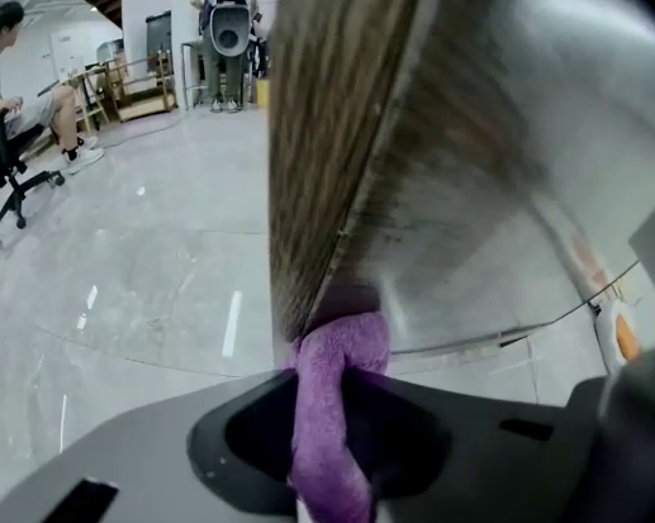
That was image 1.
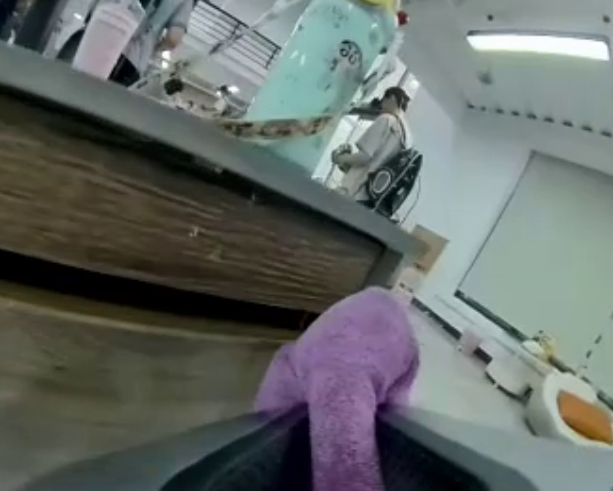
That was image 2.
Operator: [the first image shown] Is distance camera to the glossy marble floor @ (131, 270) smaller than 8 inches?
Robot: no
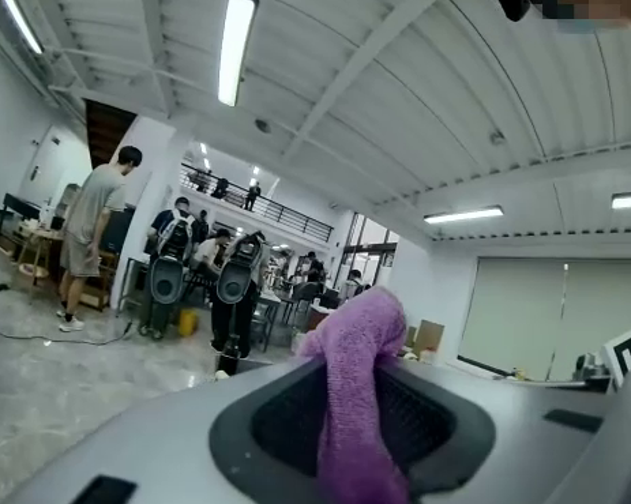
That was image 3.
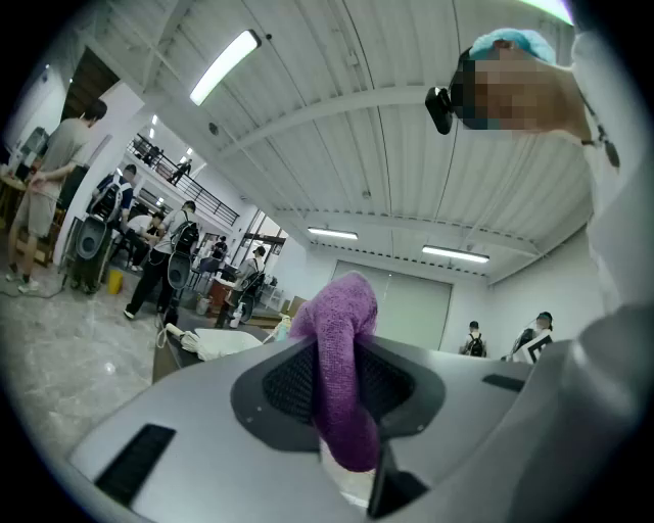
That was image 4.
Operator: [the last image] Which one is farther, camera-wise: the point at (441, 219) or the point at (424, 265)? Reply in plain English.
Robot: The point at (424, 265).
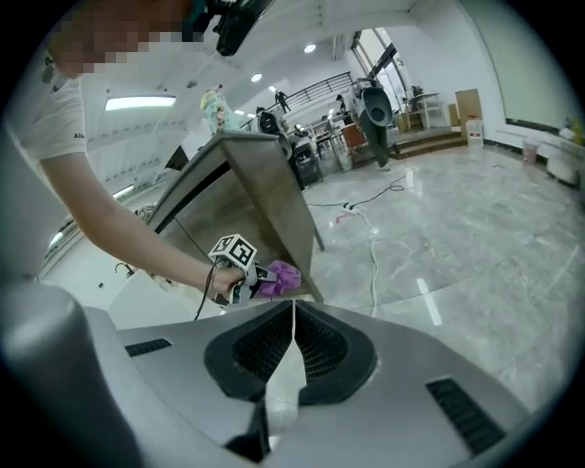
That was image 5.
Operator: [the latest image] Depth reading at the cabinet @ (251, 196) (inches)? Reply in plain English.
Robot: Looks like 13 inches.
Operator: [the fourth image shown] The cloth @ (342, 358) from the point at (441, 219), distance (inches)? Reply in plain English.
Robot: About 111 inches, straight-line.
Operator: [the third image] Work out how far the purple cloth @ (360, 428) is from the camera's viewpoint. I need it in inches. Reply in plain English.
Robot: It's roughly 3 inches from the lens.
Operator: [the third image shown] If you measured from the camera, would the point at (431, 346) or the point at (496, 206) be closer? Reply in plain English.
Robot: The point at (496, 206) is closest.
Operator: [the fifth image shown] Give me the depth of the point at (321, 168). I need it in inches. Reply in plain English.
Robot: It's about 107 inches away.
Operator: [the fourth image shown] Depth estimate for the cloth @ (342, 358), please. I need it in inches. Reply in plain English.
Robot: About 4 inches.
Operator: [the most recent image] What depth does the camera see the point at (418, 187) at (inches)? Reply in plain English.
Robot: 38 inches or so.
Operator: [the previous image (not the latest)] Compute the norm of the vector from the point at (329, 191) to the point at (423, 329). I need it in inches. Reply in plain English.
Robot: About 159 inches.
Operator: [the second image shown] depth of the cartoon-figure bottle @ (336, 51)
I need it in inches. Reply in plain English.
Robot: The depth is 8 inches.
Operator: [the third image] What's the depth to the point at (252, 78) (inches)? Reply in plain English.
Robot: Roughly 69 inches from the viewpoint.
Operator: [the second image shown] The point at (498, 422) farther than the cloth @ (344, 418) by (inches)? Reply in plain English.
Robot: 55 inches.
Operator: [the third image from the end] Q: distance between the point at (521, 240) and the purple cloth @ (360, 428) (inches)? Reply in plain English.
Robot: roughly 176 inches
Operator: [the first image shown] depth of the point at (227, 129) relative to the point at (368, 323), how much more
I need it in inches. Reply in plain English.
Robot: Roughly 40 inches farther from the camera.
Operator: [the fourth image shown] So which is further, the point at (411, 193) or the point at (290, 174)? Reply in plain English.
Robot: That's the point at (290, 174).
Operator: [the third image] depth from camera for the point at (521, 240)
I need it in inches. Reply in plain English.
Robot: Close to 105 inches.
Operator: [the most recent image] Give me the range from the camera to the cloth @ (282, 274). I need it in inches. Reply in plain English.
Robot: Approximately 16 inches.
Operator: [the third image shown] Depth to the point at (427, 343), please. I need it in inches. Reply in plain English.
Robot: Depth: 142 inches.
